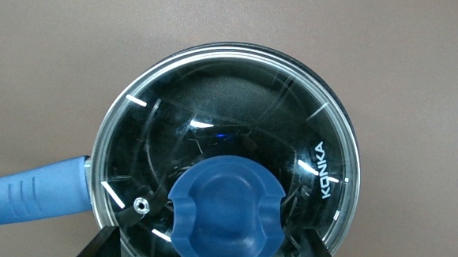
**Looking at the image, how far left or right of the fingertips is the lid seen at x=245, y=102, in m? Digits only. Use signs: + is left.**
-0.019

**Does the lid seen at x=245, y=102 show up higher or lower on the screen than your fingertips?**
higher

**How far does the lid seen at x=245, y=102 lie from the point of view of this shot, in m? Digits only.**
0.186

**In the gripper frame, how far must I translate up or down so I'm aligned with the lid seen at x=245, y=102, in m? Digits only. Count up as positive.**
0.070

